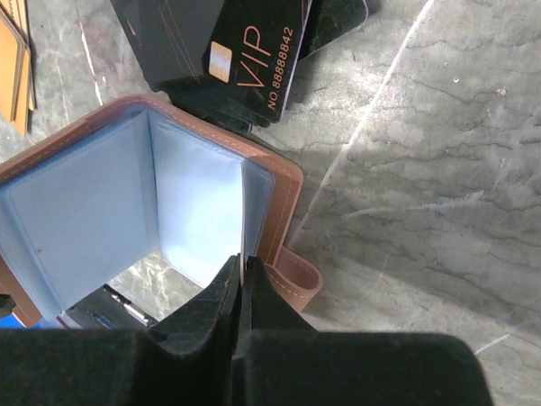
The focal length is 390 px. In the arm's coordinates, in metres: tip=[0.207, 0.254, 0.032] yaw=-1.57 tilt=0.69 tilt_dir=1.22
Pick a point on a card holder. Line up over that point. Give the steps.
Card holder: at (122, 191)
Going straight down, the gripper lands at: (270, 241)
Gap right in the image ~ -0.070 m
Gap up in the image ~ 0.006 m
Image right, in the arm's axes = (cos(yaw), sin(yaw)) = (cos(-1.57), sin(-1.57)) = (0.001, -1.000)
Image up, in the arm's axes = (-sin(yaw), cos(yaw)) = (1.000, 0.001)
Move = gap right * image right + gap up * image up = -0.070 * (0.001, -1.000) + 0.006 * (1.000, 0.001) = (0.006, 0.070) m
Goal = tip + move = (0.207, 0.254) + (0.006, 0.070) = (0.213, 0.324) m
Distance to move = sqrt(0.006**2 + 0.070**2) = 0.070 m
Lined up already (within 0.02 m)? 0.070 >= 0.02, so no
